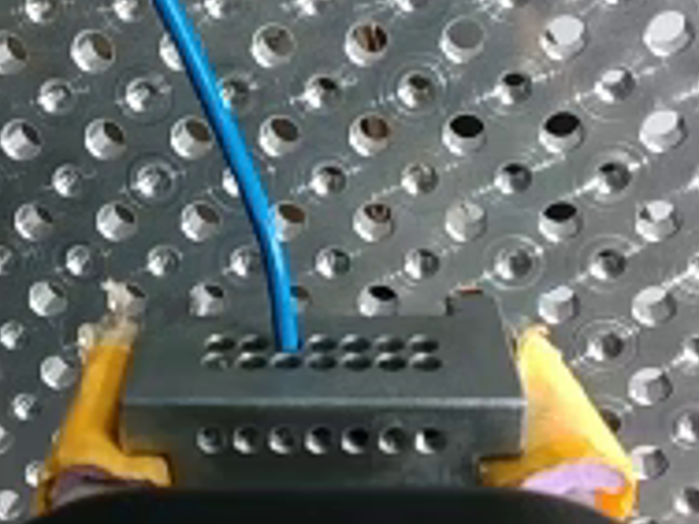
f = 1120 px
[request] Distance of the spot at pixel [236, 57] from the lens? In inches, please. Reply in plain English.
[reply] Along the camera's viewing axis, the spot at pixel [236, 57] is 9.3 inches out.
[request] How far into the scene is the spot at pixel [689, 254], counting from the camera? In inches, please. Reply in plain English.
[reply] From where the picture was taken, the spot at pixel [689, 254] is about 9.6 inches away.
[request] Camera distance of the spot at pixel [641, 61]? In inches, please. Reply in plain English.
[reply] The spot at pixel [641, 61] is at a depth of 9.0 inches.
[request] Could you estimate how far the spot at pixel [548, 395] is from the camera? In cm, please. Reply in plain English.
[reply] Relative to the camera, the spot at pixel [548, 395] sits at a depth of 12.4 centimeters.
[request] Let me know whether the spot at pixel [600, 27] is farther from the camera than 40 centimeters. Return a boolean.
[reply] False
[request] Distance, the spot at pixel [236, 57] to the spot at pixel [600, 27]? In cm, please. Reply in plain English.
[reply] From the spot at pixel [236, 57] to the spot at pixel [600, 27] it is 7.6 centimeters.
